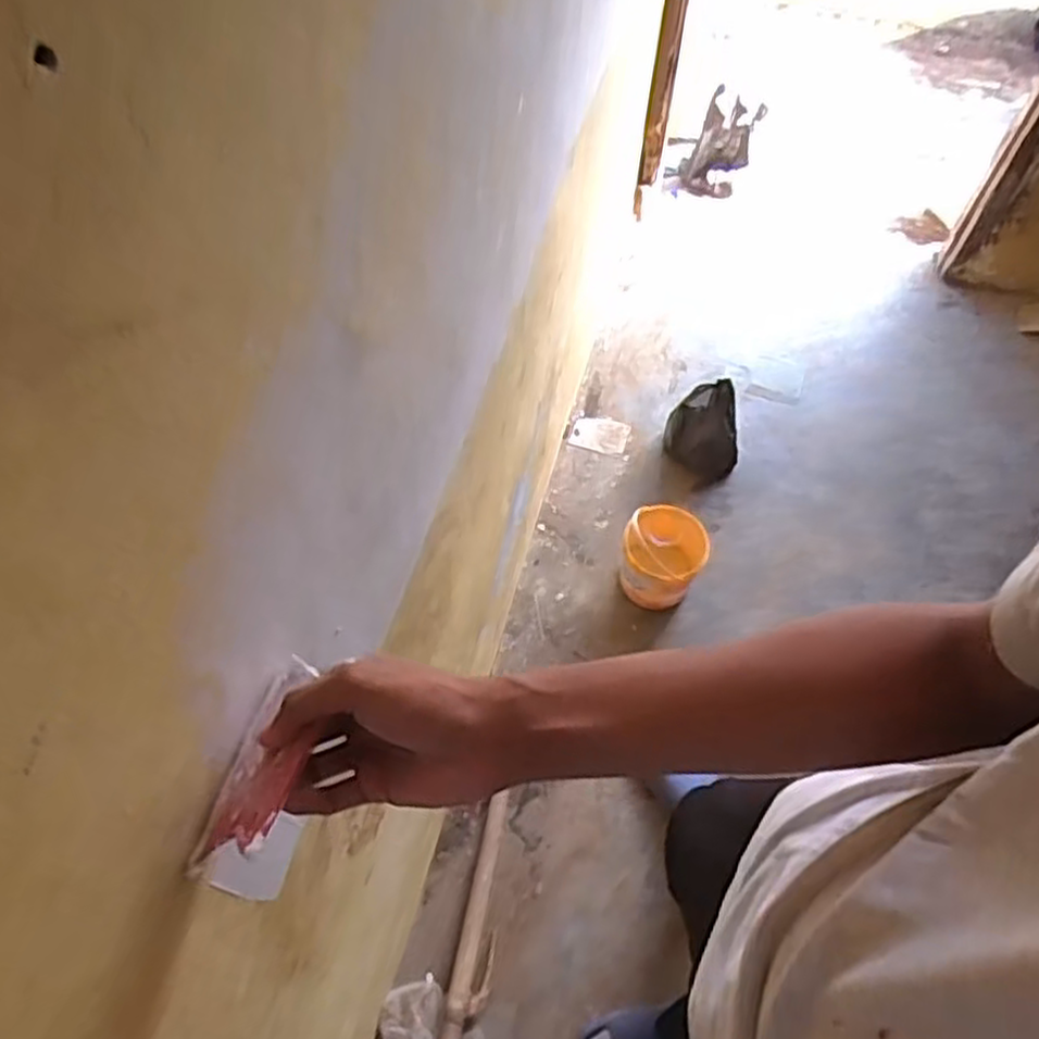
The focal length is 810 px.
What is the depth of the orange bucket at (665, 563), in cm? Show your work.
Edges: (663, 504), (663, 611)
Physical size ≈ 21.2 cm
Size in the image = 611 − 504 = 107 px
Distance from the camera = focal length × physical size / size in the image = 810 × 21.2 / 107 = 160.5 cm
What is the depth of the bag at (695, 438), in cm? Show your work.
Edges: (703, 383), (703, 486)
Physical size ≈ 22.1 cm
Size in the image = 486 − 383 = 103 px
Distance from the camera = focal length × physical size / size in the image = 810 × 22.1 / 103 = 173.8 cm
